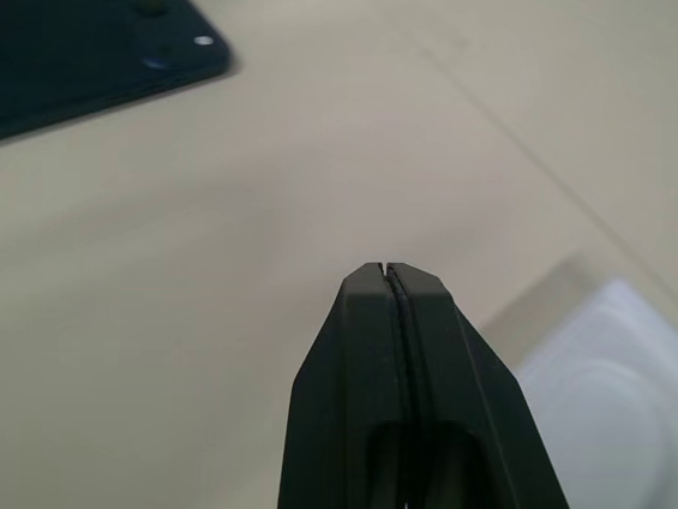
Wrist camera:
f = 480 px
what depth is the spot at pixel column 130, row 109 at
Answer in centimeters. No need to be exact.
Roughly 20 centimeters.
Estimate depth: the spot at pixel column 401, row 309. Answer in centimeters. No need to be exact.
Maybe 7 centimeters.
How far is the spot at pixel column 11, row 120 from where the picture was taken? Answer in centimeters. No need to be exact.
About 18 centimeters from the camera.
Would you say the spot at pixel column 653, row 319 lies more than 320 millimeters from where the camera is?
Nope.
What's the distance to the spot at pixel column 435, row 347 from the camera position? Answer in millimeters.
Maybe 66 millimeters.
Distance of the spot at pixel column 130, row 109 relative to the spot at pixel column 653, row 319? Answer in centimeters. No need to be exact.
That's roughly 25 centimeters.
